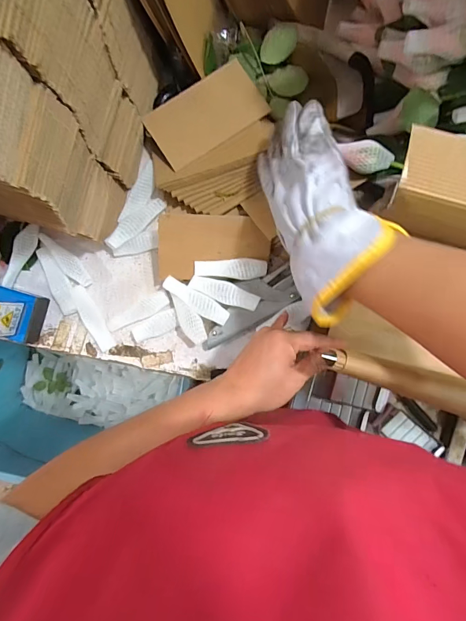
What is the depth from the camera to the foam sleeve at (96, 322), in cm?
47.2
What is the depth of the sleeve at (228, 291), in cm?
44.3
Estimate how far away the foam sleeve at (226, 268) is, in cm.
44.7
